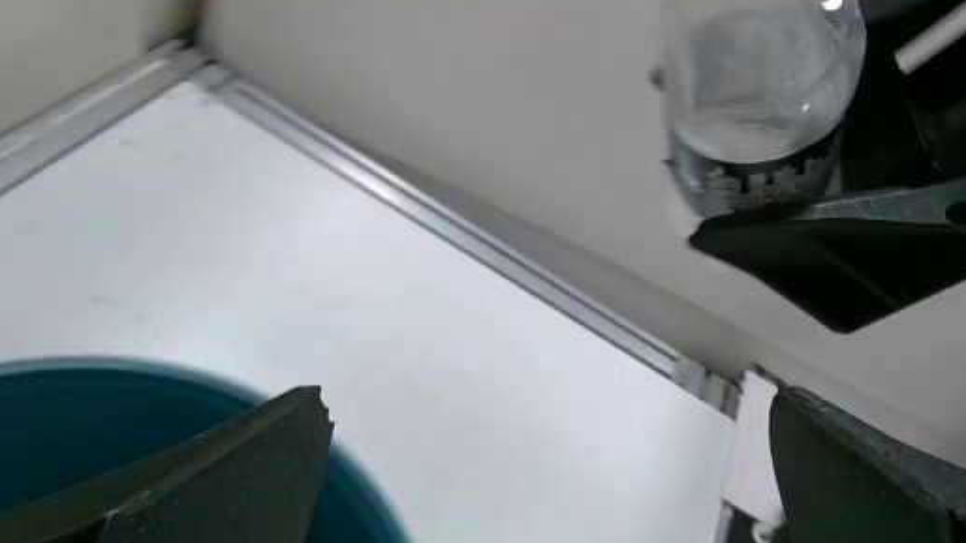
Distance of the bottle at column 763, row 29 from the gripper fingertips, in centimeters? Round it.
11 cm
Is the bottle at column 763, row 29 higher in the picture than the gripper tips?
yes
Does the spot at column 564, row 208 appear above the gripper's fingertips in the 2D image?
yes
